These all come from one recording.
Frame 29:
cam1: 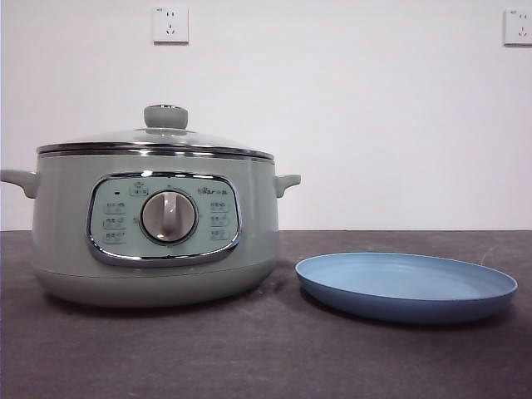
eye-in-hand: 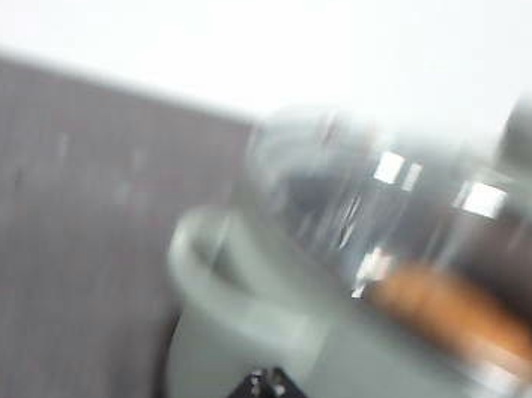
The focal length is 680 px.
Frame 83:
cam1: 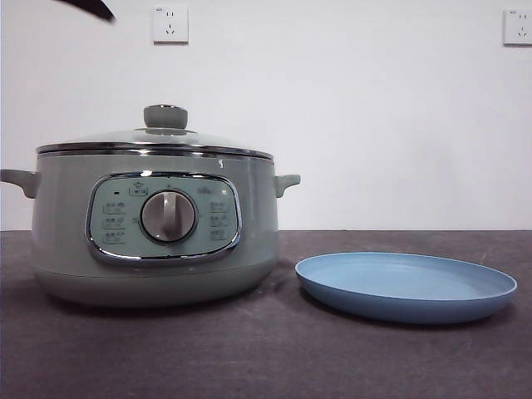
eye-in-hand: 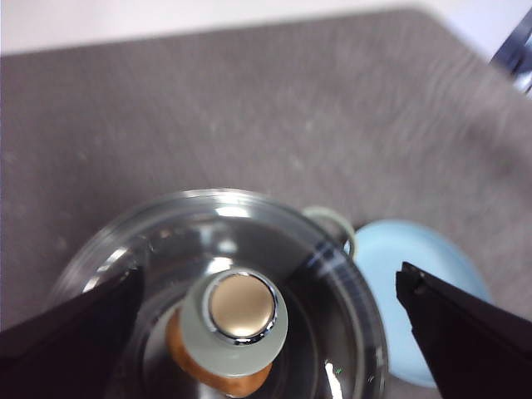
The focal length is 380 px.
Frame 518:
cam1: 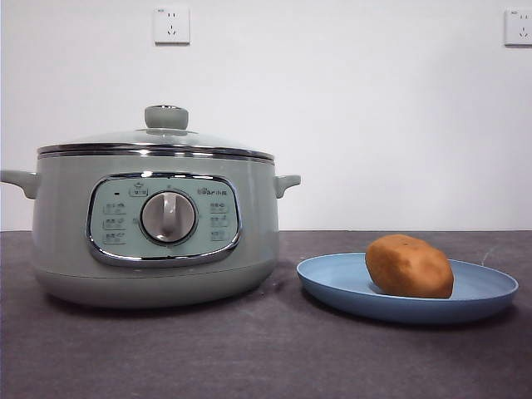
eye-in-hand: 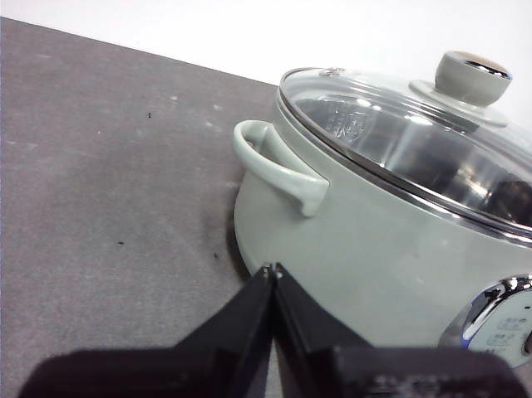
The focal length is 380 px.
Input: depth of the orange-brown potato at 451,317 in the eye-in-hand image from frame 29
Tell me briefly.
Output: The orange-brown potato at 451,317 in the eye-in-hand image from frame 29 sits about 34.8 cm away.
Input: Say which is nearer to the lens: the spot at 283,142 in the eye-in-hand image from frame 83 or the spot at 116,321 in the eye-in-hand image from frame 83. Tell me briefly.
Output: I'd say the spot at 116,321 in the eye-in-hand image from frame 83.
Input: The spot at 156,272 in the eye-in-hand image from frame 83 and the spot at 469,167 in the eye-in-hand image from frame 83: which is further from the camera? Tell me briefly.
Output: It would be the spot at 469,167 in the eye-in-hand image from frame 83.
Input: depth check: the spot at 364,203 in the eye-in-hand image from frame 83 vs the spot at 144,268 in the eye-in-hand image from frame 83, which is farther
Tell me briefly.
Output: The spot at 364,203 in the eye-in-hand image from frame 83 is the farther one.
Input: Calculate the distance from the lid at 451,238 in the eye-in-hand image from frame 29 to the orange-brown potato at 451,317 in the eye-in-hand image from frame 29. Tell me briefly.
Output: Around 4.6 cm.
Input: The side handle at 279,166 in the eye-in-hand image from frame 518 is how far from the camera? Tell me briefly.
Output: It's roughly 22.2 cm from the lens.
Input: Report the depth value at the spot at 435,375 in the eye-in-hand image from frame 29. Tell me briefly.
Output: It's 21.4 cm away.
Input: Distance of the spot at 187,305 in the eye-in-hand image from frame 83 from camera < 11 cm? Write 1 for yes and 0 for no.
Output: 0
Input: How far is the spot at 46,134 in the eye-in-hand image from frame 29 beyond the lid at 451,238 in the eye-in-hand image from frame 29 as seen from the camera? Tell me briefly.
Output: Close to 22.9 cm.
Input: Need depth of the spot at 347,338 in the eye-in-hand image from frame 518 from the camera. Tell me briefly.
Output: Approximately 8.2 cm.
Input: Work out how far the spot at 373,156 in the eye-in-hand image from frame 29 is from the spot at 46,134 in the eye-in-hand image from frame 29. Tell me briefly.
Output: Somewhere around 34.4 cm.
